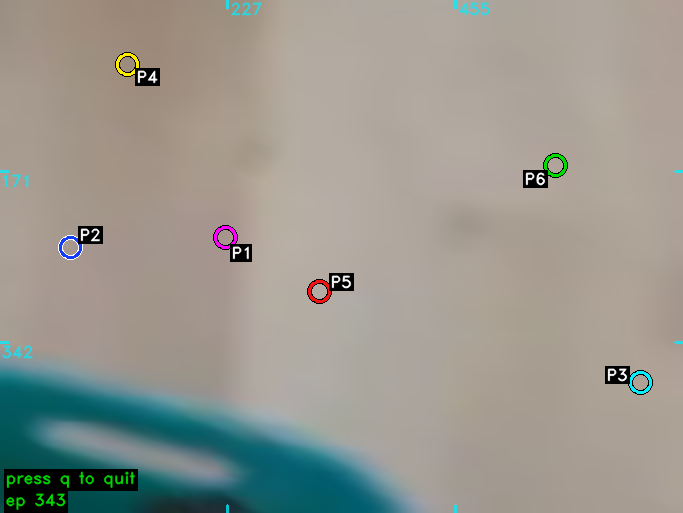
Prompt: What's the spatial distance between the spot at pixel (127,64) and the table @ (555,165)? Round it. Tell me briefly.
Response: roughly 11 cm

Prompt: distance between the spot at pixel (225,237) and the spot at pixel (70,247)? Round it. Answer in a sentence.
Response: That's roughly 4 cm.

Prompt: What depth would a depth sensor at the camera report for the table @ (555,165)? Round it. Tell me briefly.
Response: Somewhere near 28 cm.

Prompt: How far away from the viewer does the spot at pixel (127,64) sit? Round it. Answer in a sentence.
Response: I'd say 25 cm.

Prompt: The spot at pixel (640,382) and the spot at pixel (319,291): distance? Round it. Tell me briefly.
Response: Just about 8 cm.

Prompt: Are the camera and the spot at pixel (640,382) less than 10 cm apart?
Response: Nope

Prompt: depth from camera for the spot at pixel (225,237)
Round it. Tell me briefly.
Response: Roughly 24 cm from the viewpoint.

